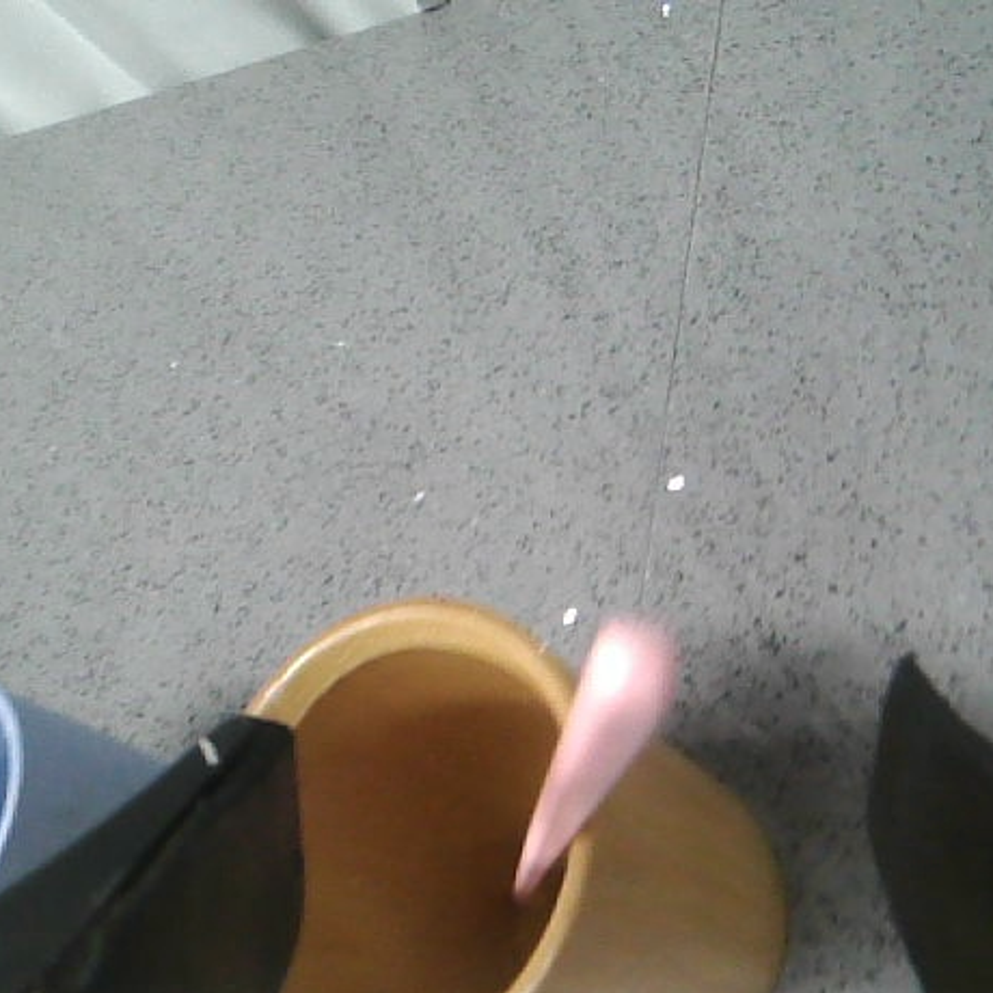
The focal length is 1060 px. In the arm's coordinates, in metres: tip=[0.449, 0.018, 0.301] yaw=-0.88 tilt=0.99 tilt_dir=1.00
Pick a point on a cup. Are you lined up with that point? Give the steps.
Cup: pixel (426, 706)
Spot straight below the gripper: (910, 988)
Offset right in the picture ≈ -0.073 m
Offset up in the picture ≈ 0.048 m
Picture right, in the arm's axes = (cos(yaw), sin(yaw)) = (cos(-0.88), sin(-0.88)) = (0.637, -0.771)
Picture up, in the arm's axes = (-sin(yaw), cos(yaw)) = (0.771, 0.637)
Move = offset right × picture right + offset up × picture up = -0.073 × (0.637, -0.771) + 0.048 × (0.771, 0.637) = (-0.009, 0.087) m
Target = tip + move = (0.449, 0.018) + (-0.009, 0.087) = (0.440, 0.105) m
Distance to move = √((-0.009)² + 0.087²) = 0.087 m
Lined up (within 0.02 m)? 0.087 ≥ 0.02, so no
